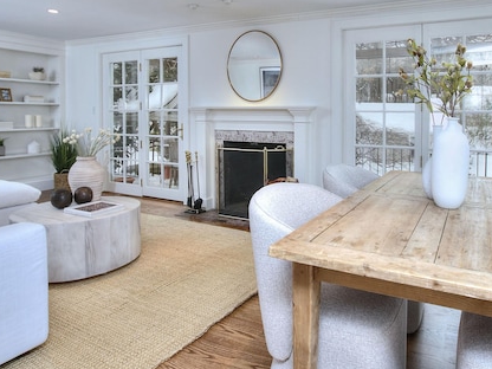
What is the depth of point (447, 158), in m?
1.58
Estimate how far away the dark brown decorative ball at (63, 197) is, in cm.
299.2
